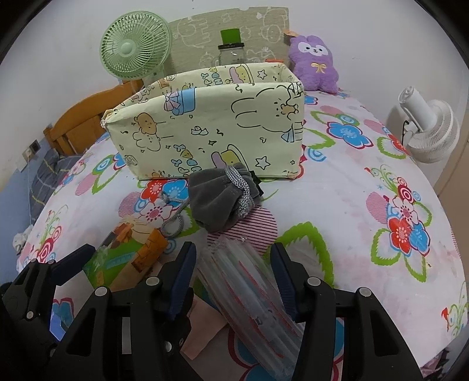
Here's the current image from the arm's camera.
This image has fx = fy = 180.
The actual distance between the pale yellow cartoon-print fabric bin at (217, 117) and the purple plush at (310, 54) is close to 45 cm.
Between the grey drawstring pouch and the purple plush, the one closer to the camera is the grey drawstring pouch.
The physical width of the grey drawstring pouch comes out to 5 cm.
